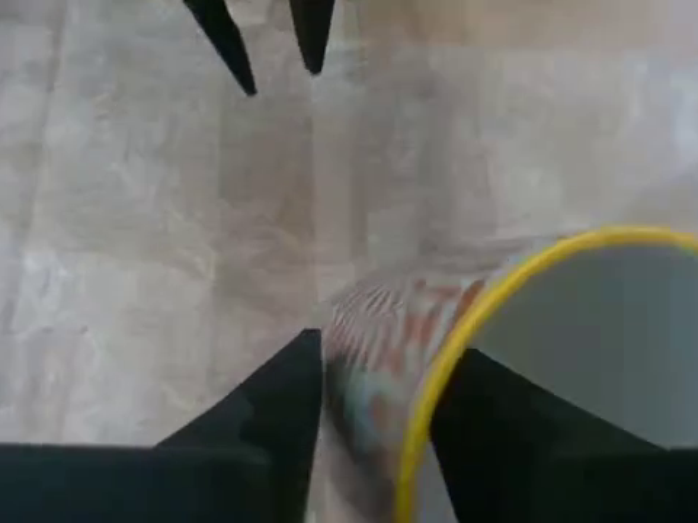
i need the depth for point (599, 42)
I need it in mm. 245mm
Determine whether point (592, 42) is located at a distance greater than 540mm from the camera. No
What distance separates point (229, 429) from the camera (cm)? 6.0cm
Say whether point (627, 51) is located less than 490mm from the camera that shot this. Yes
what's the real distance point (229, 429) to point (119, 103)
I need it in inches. 8.8in
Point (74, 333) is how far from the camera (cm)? 19.3cm
